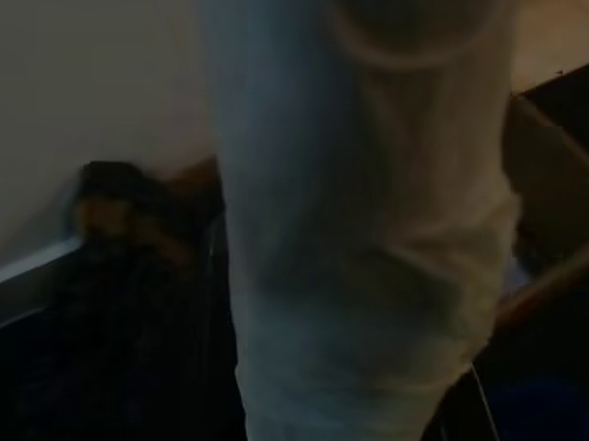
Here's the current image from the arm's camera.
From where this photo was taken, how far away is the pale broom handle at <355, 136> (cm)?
Roughly 5.1 centimeters from the viewpoint.
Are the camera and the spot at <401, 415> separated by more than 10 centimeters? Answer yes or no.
no
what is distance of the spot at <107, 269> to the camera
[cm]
About 53.4 centimeters from the camera.
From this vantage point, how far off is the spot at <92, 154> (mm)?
Estimated at 585 millimeters.
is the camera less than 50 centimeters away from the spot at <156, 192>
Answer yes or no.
no
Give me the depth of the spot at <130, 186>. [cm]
The spot at <130, 186> sits about 57.8 centimeters away.
